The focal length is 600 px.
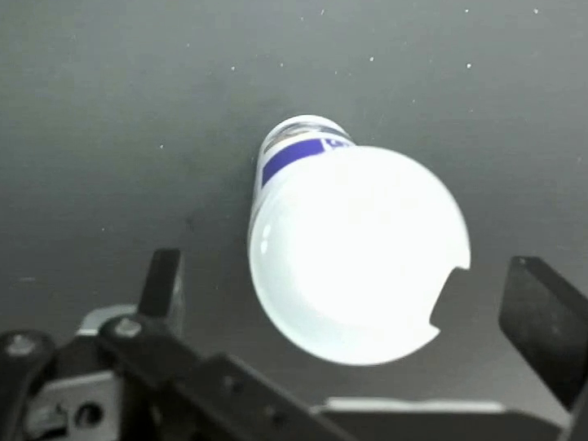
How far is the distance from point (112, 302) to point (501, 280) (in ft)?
0.839

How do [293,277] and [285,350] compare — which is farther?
[285,350]

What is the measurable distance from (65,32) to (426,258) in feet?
0.856

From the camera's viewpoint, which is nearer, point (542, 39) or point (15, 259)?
point (542, 39)

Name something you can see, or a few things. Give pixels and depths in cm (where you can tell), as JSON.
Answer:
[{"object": "can", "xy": [292, 147]}, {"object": "round lid", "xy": [361, 253], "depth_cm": 20.1}]

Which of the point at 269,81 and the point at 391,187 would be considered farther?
the point at 269,81

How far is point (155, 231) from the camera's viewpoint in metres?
0.383

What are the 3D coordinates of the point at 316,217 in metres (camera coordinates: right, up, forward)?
(0.007, 0.001, 0.198)

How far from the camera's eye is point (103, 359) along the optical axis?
0.359ft

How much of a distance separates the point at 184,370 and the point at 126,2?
30.0 cm

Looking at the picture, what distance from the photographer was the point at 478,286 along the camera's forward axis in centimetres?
40.4

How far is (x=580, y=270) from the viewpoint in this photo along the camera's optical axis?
40.3 cm

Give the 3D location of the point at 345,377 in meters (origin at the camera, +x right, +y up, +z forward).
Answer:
(0.034, -0.108, 0.420)

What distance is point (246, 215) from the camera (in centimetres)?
38.3

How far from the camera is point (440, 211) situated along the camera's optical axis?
20.2cm

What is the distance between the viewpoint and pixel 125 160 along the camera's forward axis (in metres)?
0.368

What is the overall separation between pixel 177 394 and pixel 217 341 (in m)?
0.325

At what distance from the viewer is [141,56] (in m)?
0.351
